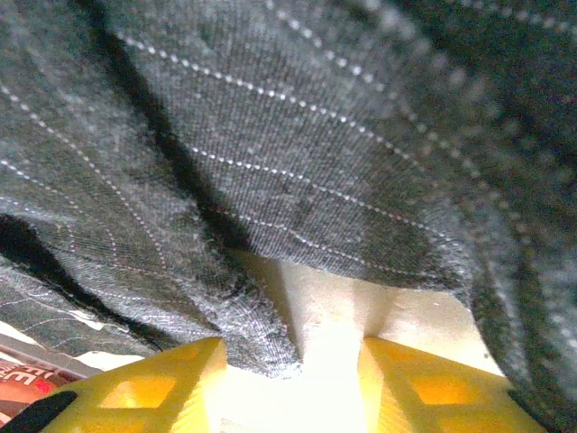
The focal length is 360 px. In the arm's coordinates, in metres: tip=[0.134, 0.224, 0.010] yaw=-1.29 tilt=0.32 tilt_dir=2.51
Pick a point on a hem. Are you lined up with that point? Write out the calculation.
Hem: pixel (261, 343)
Going straight down, the gripper lands at: (291, 354)
Error right in the image ~ -0.007 m
Error up in the image ~ 0.008 m
Image right, in the arm's axes = (cos(yaw), sin(yaw)) = (cos(-1.29), sin(-1.29)) = (0.277, -0.961)
Image up, in the arm's axes = (-sin(yaw), cos(yaw)) = (0.961, 0.277)
Move = error right * image right + error up * image up = -0.007 * (0.277, -0.961) + 0.008 * (0.961, 0.277) = (0.006, 0.009) m
Goal = tip + move = (0.134, 0.224) + (0.006, 0.009) = (0.140, 0.233) m
Distance to move = sqrt(0.006**2 + 0.009**2) = 0.011 m
Lined up (within 0.02 m)? 0.011 < 0.02, so yes
